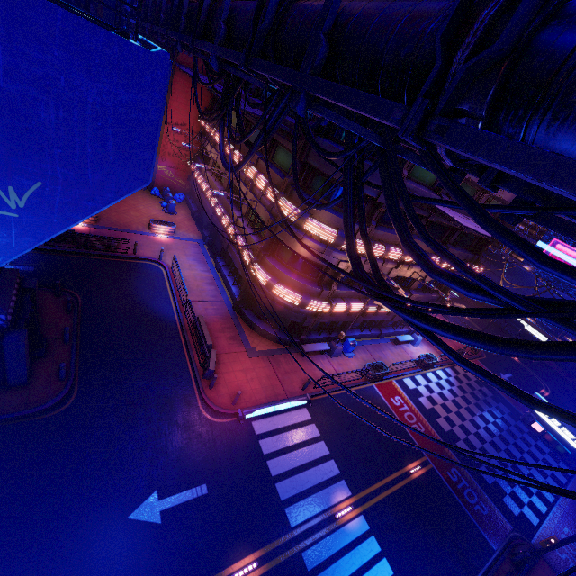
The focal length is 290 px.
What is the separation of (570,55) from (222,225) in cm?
2516

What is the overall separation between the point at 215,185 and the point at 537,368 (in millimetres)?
46526

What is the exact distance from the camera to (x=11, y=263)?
17.2 meters

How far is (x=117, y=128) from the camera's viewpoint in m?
6.28

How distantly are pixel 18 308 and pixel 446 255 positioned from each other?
15.8 metres

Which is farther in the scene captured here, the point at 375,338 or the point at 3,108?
the point at 375,338

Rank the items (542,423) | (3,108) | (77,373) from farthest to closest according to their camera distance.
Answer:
(542,423)
(77,373)
(3,108)

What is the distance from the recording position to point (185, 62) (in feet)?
88.4

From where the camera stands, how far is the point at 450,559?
45.9 ft

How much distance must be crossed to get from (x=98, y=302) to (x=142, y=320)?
279 cm

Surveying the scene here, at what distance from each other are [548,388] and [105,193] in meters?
47.7

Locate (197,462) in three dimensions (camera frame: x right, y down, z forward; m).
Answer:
(-4.03, 7.76, 12.83)

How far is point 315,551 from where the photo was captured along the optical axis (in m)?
12.0

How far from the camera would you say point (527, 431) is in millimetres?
25562

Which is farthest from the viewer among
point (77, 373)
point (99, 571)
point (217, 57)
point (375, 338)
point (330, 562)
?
point (375, 338)

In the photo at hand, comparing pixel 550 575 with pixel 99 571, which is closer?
pixel 99 571

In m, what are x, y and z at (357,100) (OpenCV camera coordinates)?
(0.85, -2.28, 3.51)

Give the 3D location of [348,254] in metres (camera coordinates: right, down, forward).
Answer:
(1.04, -0.58, 4.92)

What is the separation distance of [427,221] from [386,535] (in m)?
18.2

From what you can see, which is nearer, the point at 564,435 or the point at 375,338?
the point at 564,435

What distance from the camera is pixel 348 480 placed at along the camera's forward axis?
15.1m

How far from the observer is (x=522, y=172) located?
2.16 metres

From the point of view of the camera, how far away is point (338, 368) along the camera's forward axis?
21.5 metres
